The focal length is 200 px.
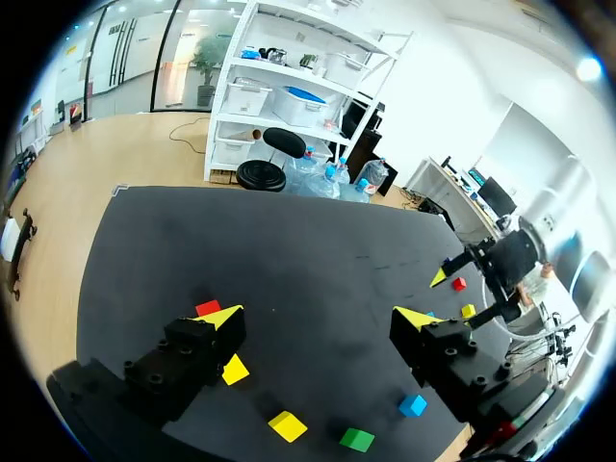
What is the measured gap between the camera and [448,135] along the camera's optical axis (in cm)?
214.1

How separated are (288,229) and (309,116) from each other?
122.5 centimetres

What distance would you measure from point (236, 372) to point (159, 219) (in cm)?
28.1

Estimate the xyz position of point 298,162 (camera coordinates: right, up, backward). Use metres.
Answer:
(-0.130, 0.511, -1.350)

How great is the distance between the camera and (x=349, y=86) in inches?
45.48

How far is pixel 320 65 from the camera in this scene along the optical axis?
3.500 ft

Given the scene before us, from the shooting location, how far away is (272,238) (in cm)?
36.4

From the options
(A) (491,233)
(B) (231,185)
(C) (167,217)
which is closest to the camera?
(C) (167,217)

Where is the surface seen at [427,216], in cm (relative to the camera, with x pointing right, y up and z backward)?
(46.2, 8.0, -75.7)

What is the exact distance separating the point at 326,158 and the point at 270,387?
5.392 ft

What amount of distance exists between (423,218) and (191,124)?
8.692 feet

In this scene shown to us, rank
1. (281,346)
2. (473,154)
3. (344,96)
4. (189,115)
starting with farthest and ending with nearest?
(473,154)
(189,115)
(344,96)
(281,346)

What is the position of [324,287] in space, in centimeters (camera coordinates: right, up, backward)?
(1.3, -8.9, -33.9)

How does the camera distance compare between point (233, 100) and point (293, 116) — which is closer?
point (233, 100)

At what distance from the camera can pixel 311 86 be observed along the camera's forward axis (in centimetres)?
140.9

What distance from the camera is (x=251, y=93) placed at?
102.5 cm

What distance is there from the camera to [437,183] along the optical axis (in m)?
2.758

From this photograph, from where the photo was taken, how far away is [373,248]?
461 millimetres

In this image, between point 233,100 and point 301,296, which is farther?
point 233,100

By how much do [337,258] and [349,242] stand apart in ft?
0.214

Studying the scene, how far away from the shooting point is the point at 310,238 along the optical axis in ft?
1.318

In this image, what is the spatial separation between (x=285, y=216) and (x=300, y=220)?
3.4 centimetres

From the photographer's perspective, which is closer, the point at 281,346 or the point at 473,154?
the point at 281,346
